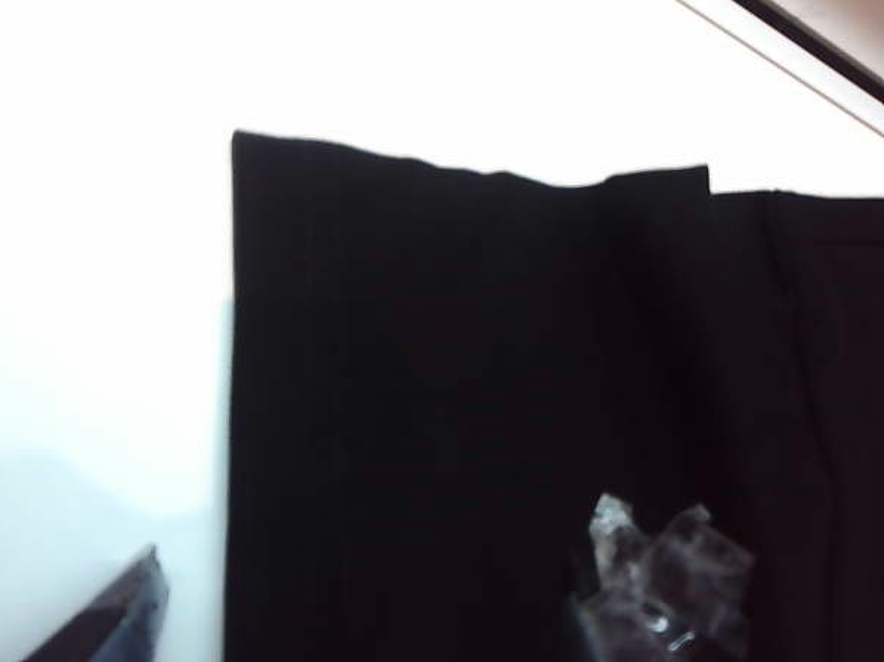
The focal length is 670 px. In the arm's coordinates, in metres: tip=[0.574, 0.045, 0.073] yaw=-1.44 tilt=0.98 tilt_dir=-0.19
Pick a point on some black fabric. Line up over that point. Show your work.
Black fabric: at (475, 352)
Where the gripper would land: (302, 579)
Offset right in the picture ~ 0.033 m
Offset up in the picture ~ 0.047 m
Picture right, in the arm's axes = (cos(yaw), sin(yaw)) = (cos(-1.44), sin(-1.44)) = (0.130, -0.991)
Picture up, in the arm's axes = (-sin(yaw), cos(yaw)) = (0.991, 0.130)
Move = offset right * picture right + offset up * picture up = 0.033 * (0.130, -0.991) + 0.047 * (0.991, 0.130) = (0.051, -0.027) m
Target = tip + move = (0.574, 0.045) + (0.051, -0.027) = (0.625, 0.018) m
Length of the move = sqrt(0.051**2 + (-0.027)**2) = 0.058 m
Already lined up (within 0.02 m)? 0.058 >= 0.02, so no
